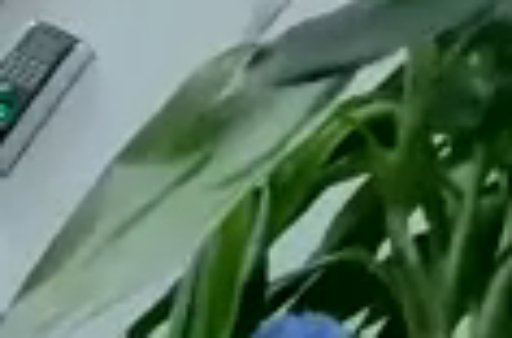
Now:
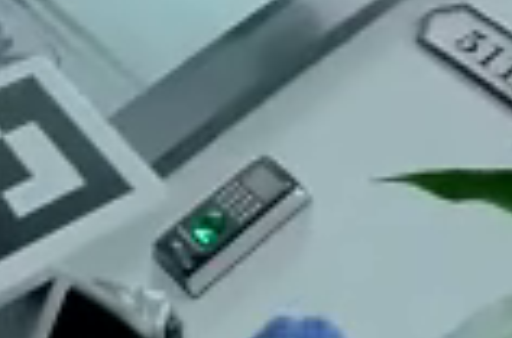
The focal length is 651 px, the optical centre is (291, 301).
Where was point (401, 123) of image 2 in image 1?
out of view
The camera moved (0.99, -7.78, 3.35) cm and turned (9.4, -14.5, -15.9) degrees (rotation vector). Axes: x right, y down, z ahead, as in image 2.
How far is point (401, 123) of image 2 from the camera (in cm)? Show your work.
In image 1: out of view, so can't triangulate
Depth ≈ 83.0 cm
